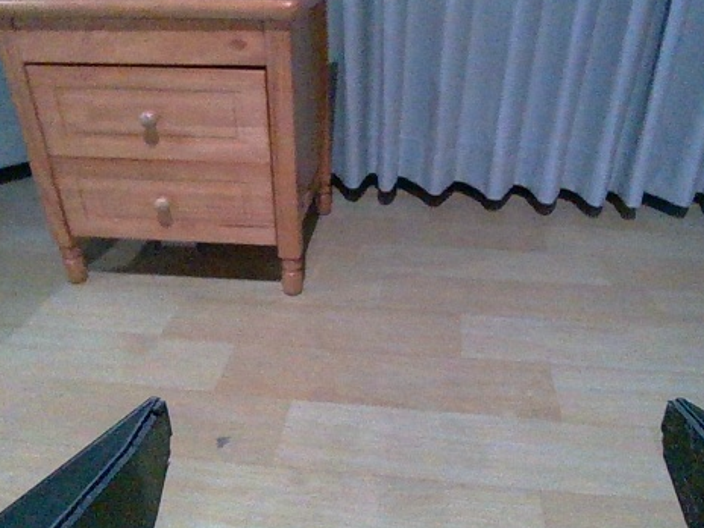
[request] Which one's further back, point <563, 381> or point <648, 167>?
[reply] point <648, 167>
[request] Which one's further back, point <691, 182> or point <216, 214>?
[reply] point <691, 182>
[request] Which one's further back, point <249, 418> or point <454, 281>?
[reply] point <454, 281>
